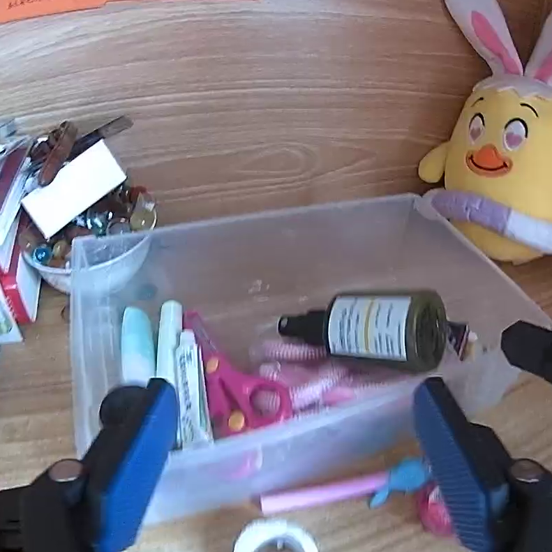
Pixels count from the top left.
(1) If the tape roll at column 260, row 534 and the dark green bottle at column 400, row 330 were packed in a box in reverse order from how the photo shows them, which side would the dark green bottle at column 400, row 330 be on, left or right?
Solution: left
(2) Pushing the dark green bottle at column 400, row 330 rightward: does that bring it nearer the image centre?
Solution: no
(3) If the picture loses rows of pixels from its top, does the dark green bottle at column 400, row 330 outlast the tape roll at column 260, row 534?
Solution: no
